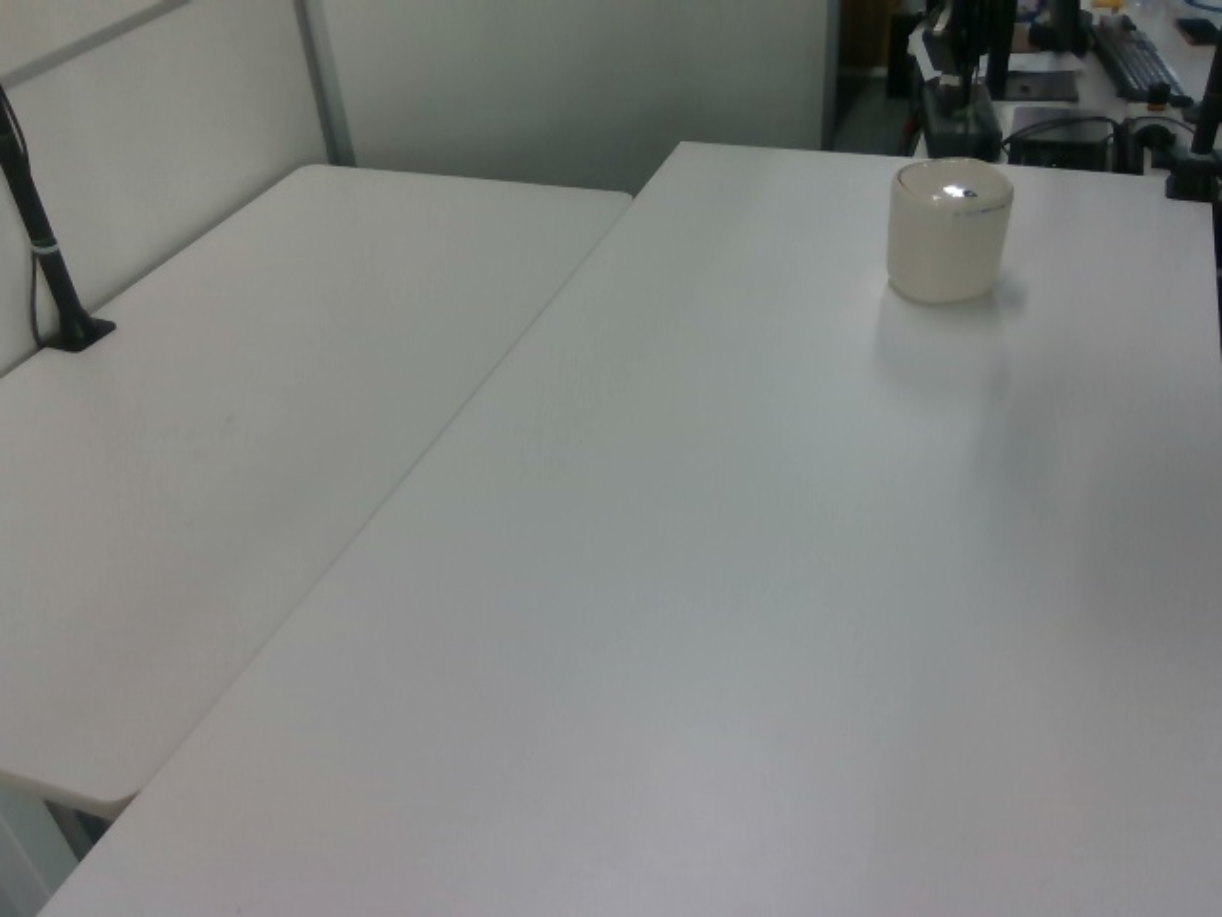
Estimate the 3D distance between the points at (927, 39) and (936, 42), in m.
0.009
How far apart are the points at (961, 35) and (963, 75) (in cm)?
4.6
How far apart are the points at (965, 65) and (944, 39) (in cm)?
6.1
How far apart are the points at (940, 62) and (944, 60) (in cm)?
0.4
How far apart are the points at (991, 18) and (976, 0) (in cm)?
5.0
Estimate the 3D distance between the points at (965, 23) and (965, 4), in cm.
1.9
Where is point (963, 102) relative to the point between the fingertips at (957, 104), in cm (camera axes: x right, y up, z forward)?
0.2, -0.2, -1.3
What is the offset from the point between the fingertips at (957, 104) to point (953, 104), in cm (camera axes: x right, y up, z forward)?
-0.7, -0.4, -1.2
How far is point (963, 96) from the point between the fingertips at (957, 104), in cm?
1.7
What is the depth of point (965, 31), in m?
1.093
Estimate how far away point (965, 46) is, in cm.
110.6
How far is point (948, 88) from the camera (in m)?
1.141
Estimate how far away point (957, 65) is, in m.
1.101
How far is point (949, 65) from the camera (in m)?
1.109
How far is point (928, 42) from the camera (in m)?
1.083
